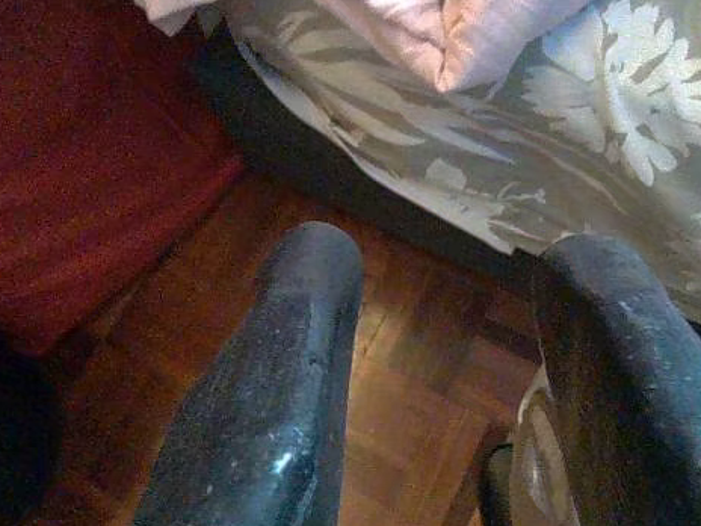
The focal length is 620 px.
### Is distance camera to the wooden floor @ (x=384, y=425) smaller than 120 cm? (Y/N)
Y.

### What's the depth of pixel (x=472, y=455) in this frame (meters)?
0.633 m.

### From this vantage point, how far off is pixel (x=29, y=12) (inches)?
19.1 in.

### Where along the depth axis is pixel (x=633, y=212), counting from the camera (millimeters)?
373 mm.

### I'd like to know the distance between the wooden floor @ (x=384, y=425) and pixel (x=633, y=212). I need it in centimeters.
37.6 cm.

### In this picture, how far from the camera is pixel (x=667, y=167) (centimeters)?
32.5 cm.

